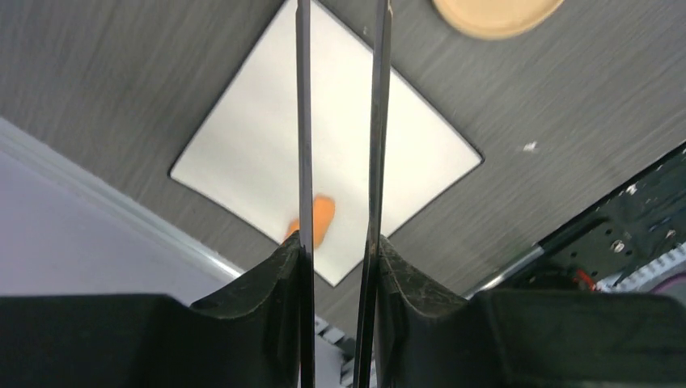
<question>Measure how far the spot at (x=142, y=120) and the spot at (x=68, y=149) are from each other. Report lengths in m.</question>
<answer>approx. 0.095 metres</answer>
<question>Measure how far the spot at (x=615, y=307) and the spot at (x=655, y=260) are from each other. Report lengths in m.</question>
<answer>approx. 0.477 metres</answer>
<question>Measure how far the spot at (x=242, y=189) and the spot at (x=279, y=296) are from each other. Report lengths in m.</question>
<answer>approx. 0.290 metres</answer>
<question>Does the spot at (x=279, y=296) fall at a range of less than 0.03 metres from the camera? Return a boolean.</question>
<answer>false</answer>
<question>How far away does the spot at (x=142, y=120) sit from the point where this was shot? Report lengths in m.</question>
<answer>approx. 0.341 metres</answer>
<question>i need the depth for the spot at (x=242, y=189)
Report lengths in m.</question>
<answer>approx. 0.354 metres</answer>
<question>Depth to the spot at (x=655, y=260), please. Report lengths in m.</question>
<answer>approx. 0.382 metres</answer>
